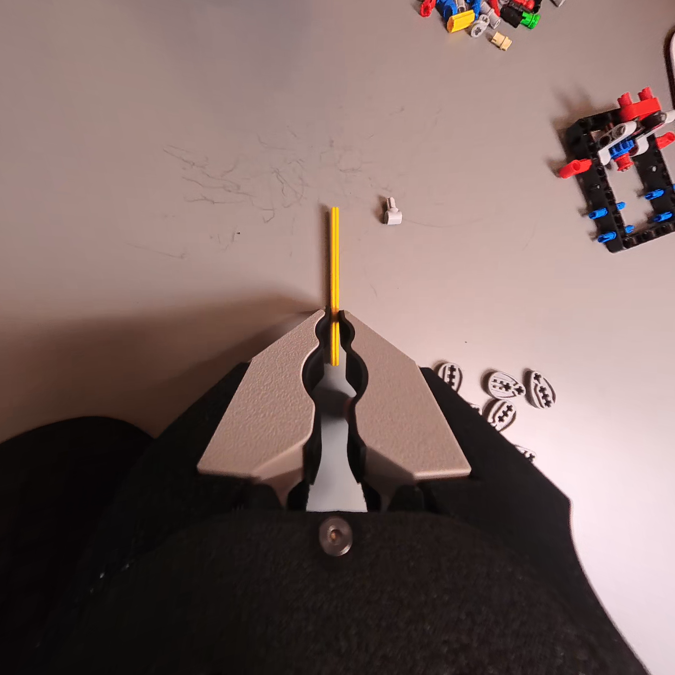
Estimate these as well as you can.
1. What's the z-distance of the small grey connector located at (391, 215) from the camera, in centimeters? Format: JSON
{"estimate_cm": 16.0}
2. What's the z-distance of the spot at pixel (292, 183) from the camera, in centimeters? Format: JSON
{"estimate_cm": 16.2}
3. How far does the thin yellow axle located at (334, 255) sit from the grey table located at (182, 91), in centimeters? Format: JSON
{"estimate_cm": 12.5}
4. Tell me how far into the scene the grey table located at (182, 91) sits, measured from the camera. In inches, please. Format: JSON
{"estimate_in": 6.2}
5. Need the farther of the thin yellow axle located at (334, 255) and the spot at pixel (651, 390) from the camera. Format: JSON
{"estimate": "spot at pixel (651, 390)"}
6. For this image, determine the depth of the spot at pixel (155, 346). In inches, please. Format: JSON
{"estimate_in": 5.7}
